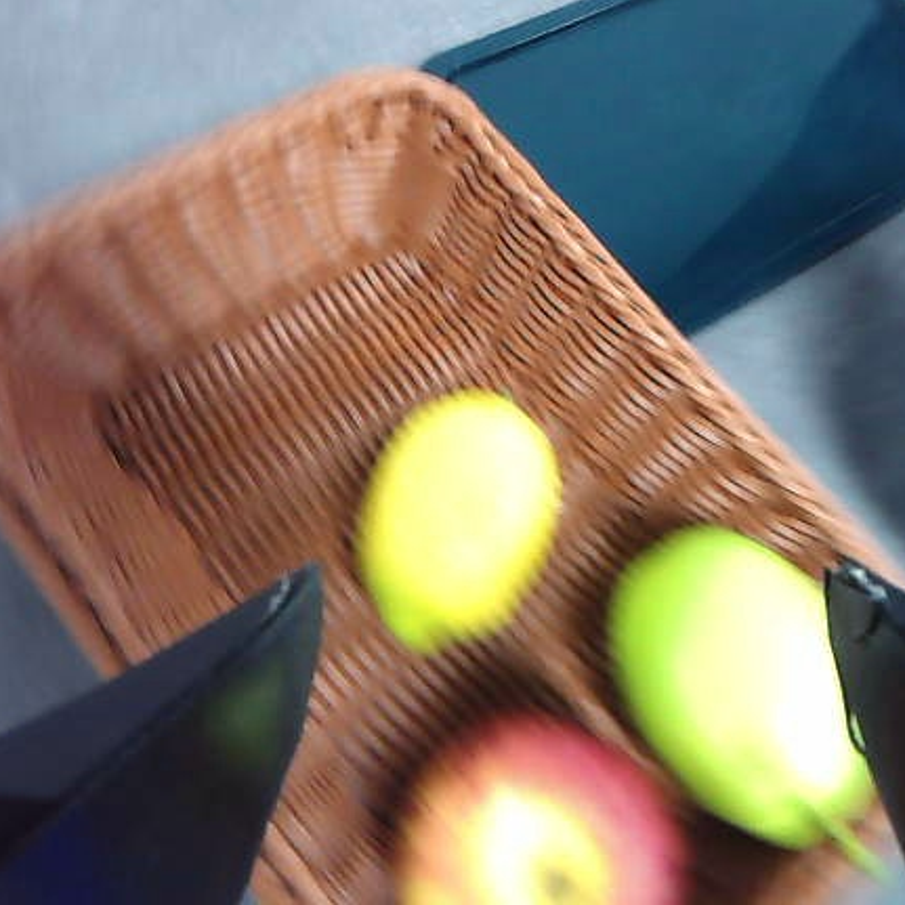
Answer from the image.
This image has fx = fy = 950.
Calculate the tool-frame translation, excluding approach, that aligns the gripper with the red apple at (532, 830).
Left by 12mm and down by 113mm

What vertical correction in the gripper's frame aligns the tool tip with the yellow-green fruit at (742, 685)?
Down by 93mm

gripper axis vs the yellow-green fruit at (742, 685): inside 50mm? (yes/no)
No

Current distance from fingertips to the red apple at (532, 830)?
About 135mm

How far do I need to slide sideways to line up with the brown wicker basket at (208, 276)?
Left by 131mm

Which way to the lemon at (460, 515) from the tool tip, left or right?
Left

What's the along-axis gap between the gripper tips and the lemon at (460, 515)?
About 140mm

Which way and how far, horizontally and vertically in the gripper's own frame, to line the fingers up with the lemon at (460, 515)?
Left by 35mm and down by 60mm

